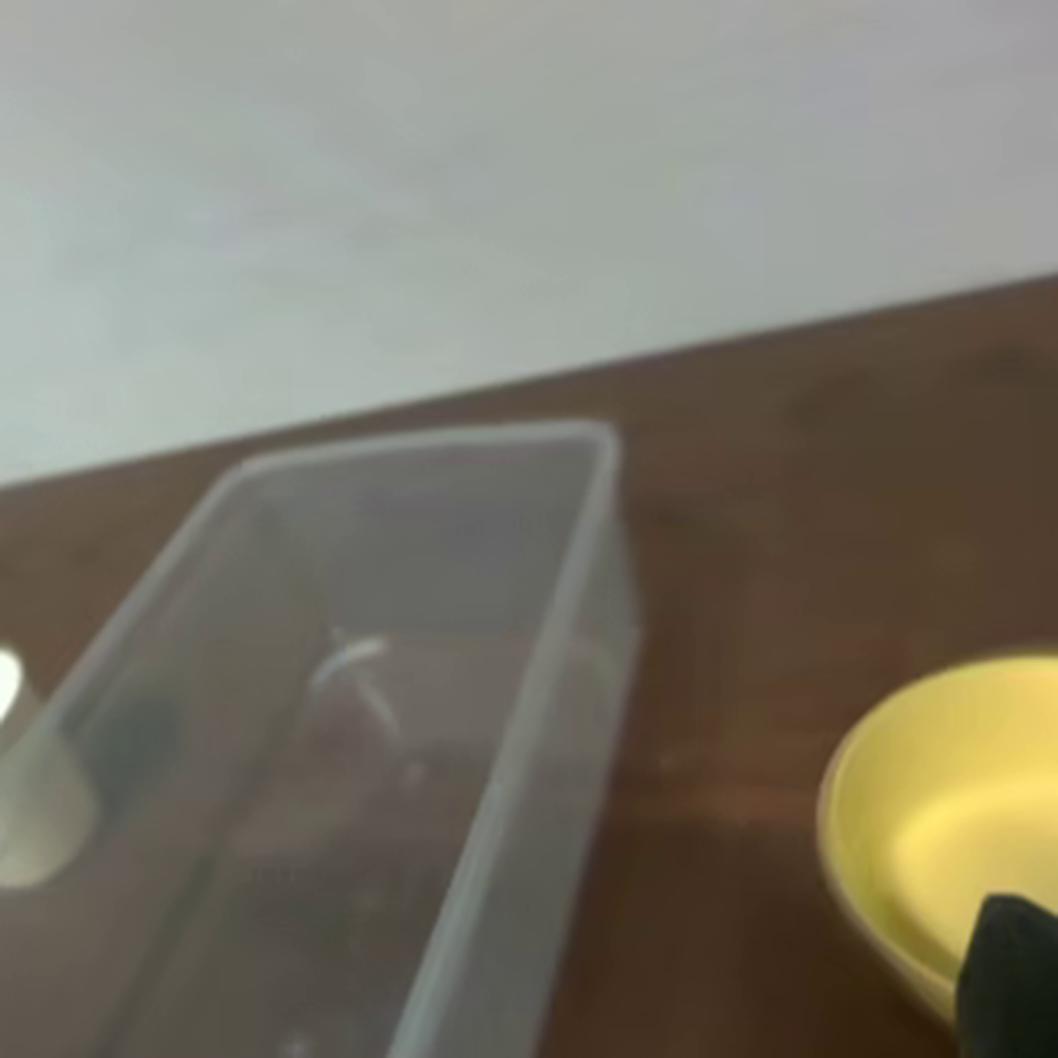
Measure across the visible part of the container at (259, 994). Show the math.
Physical span ≈ 19.7 cm
Edge pixels: (12, 766), (585, 842)
Span in the image = sqrt((585 - 12)^2 + (842 - 766)^2) = 578 px
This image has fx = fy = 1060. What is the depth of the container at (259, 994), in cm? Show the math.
Depth = focal length * physical span / span in the image = 1060 * 19.7 / 578 = 36.1 cm
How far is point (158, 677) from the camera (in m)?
0.410
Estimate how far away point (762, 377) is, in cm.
55.3
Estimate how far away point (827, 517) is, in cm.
45.8
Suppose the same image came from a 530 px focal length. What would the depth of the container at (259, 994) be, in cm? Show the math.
Depth = focal length * physical span / span in the image = 530 * 19.7 / 578 = 18.1 cm
